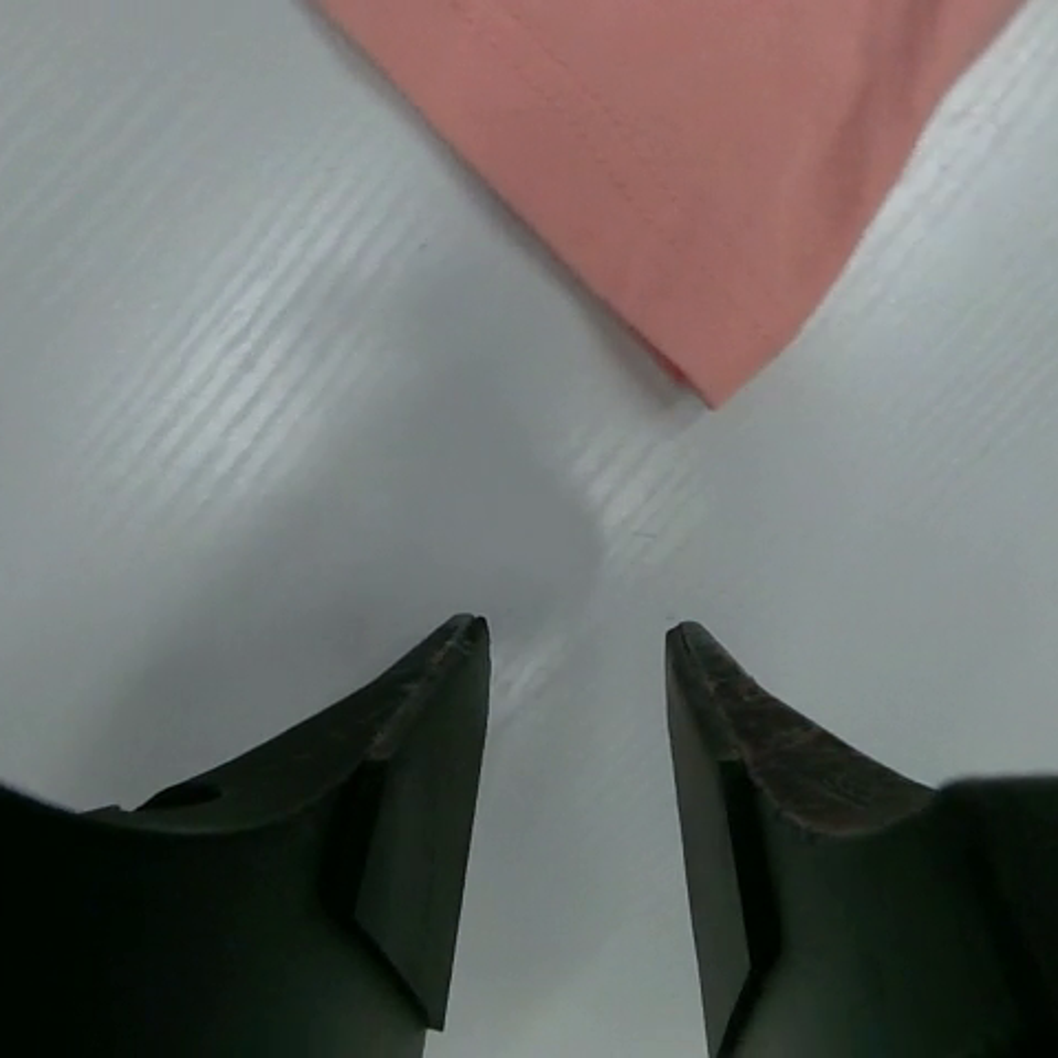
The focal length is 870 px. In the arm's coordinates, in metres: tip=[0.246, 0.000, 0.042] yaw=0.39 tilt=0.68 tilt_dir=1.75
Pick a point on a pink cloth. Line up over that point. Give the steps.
Pink cloth: pixel (704, 153)
Spot straight below the gripper: (555, 583)
Error right in the picture ≈ 0.030 m
Error up in the picture ≈ 0.085 m
Picture right, in the arm's axes = (cos(yaw), sin(yaw)) = (cos(0.39), sin(0.39)) = (0.925, 0.380)
Picture up, in the arm's axes = (-sin(yaw), cos(yaw)) = (-0.380, 0.925)
Move = error right · picture right + error up · picture up = 0.030 · (0.925, 0.380) + 0.085 · (-0.380, 0.925) = (-0.005, 0.090) m
Goal = tip + move = (0.246, 0.000) + (-0.005, 0.090) = (0.241, 0.090) m
Length of the move = √((-0.005)² + 0.090²) = 0.090 m
Lined up to begin with (within 0.02 m)? 0.090 ≥ 0.02, so no
